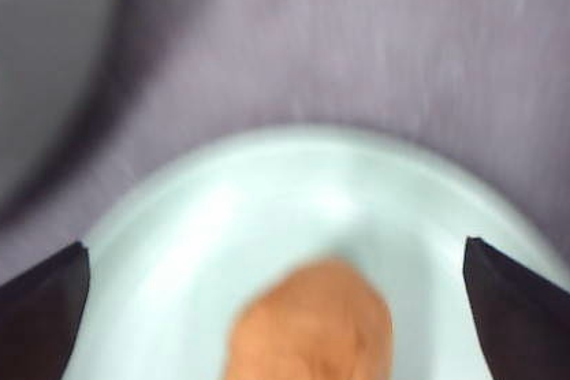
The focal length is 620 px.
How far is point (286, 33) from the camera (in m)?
0.285
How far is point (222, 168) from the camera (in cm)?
24.0
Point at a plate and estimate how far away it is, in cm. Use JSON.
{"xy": [209, 238], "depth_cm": 24.5}
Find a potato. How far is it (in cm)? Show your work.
Location: (306, 361)
Opposite edges: (228, 349), (391, 349)
Apparent size = 391 - 228 = 163 px
True size ≈ 5.0 cm
Distance = focal length × true size / apparent size = 620 × 5.0 / 163 = 19.0 cm
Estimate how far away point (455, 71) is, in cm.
26.3
